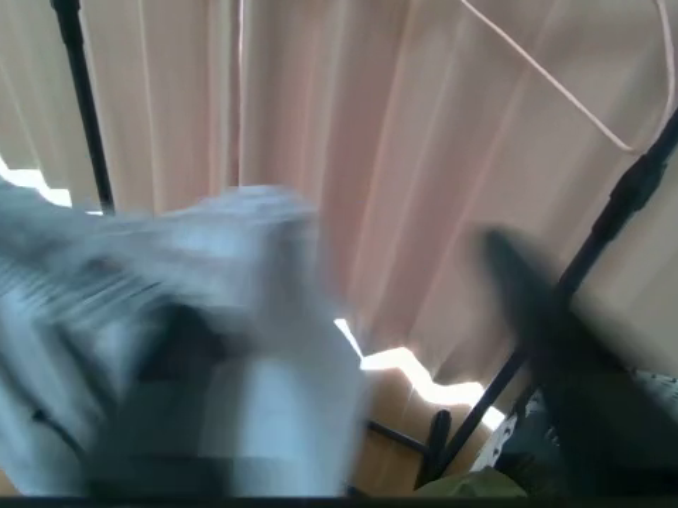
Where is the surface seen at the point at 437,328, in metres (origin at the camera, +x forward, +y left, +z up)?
(1.120, -0.241, -0.181)

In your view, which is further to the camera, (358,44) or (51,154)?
(51,154)

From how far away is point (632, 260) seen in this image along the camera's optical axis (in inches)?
32.74

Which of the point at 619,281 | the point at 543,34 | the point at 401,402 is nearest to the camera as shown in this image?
the point at 543,34

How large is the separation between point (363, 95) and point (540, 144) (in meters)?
0.311

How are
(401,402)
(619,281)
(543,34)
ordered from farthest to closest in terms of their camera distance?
(401,402) > (619,281) > (543,34)

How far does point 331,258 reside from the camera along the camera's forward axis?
110.0cm

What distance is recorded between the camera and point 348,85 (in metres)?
0.815

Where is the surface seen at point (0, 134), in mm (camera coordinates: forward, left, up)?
(1249, 937, 331)

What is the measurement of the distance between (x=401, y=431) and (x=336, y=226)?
0.493 metres

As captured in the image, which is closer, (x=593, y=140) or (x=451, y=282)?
(x=593, y=140)

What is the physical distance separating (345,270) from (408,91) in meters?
0.468

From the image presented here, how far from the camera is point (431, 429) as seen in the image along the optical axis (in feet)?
3.434

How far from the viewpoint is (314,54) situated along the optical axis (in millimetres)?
799

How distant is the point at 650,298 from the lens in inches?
34.05

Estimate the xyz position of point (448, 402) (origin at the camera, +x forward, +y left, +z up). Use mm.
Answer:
(1113, -268, -363)

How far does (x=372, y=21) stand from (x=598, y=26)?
324 mm

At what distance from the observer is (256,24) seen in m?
0.801

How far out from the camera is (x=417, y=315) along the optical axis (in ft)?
3.683

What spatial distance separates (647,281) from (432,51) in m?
0.575

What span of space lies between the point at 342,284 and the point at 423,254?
0.236 metres

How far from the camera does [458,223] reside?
91.6cm

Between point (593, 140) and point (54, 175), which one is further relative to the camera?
point (54, 175)
